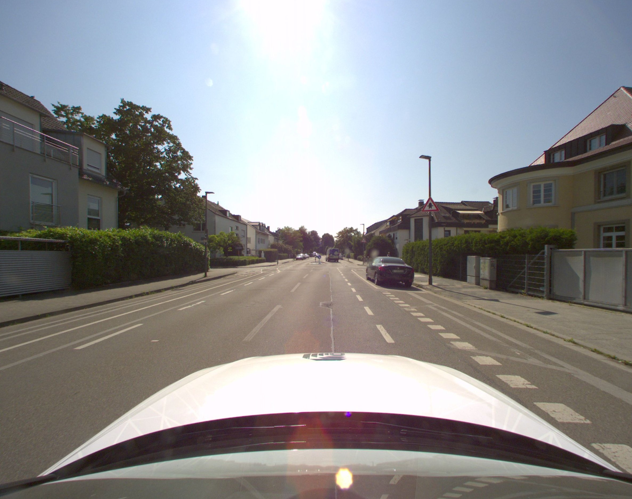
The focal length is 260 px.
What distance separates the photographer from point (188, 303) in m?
7.74

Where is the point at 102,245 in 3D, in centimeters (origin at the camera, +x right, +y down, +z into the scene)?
(-938, -15, 1156)

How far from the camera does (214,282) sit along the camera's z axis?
597 inches

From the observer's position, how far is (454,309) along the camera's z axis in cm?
710

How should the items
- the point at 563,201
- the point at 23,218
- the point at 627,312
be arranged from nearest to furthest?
the point at 627,312 < the point at 23,218 < the point at 563,201

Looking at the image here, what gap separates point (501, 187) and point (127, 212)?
35.5 meters

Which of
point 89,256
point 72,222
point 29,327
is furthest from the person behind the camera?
point 72,222

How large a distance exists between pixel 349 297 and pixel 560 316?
5410 millimetres

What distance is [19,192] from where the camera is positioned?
12.0m

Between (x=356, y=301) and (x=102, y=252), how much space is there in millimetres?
11373

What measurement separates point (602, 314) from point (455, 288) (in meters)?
5.28

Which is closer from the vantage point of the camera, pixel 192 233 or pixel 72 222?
pixel 72 222

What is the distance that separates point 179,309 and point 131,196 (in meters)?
21.5

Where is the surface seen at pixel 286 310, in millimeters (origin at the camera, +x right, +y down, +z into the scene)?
(-781, 1594, 6803)

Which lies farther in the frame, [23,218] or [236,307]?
[23,218]

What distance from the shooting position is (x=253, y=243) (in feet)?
202

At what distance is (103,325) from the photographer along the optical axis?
5740 mm

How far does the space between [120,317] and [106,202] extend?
16.2 metres

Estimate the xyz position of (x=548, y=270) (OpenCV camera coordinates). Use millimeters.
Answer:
(8104, 713, 8835)

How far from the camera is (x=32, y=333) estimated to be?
5.21 meters

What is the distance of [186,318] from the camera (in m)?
6.13

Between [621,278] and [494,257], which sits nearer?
[621,278]

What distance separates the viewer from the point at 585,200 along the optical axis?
51.6 ft
